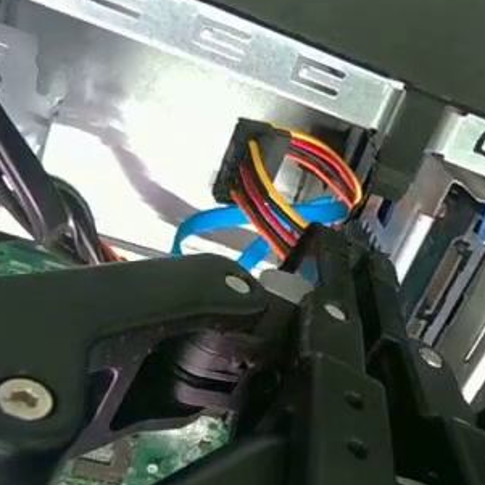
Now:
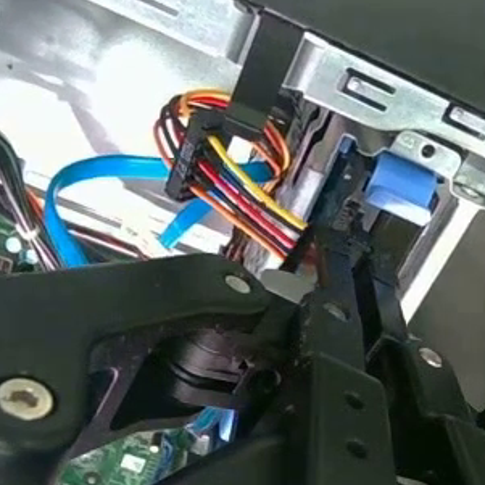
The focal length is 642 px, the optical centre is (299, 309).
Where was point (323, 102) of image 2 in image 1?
[456, 161]
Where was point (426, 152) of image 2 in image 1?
out of view
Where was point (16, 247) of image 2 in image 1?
hidden
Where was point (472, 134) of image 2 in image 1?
out of view
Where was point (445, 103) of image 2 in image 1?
out of view
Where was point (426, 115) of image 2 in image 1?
out of view
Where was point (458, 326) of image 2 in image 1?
out of view
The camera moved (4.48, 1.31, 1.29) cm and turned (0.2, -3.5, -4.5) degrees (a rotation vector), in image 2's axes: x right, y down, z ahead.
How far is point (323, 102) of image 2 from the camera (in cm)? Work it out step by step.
In image 1: (456, 161)
Lens distortion: small
Corrected for the turn = (456, 161) rotated by (-0.2, 3.5, 4.5) degrees = (509, 175)
Disparity in x = 509 - 323 = 186 px
Pixels from centre = 509 - 299 = 210 px
Depth = (focal length · move right - pixels from centre · move ahead) / disparity = (642 · 4.48 - 210 · 1.29) / 186 = (2876.16 - 270.9) / 186 = 2605.26 / 186 = 14.0 cm
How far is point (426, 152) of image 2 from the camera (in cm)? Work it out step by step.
In image 1: out of view, so can't triangulate
Depth by eye ≈ 15.4 cm
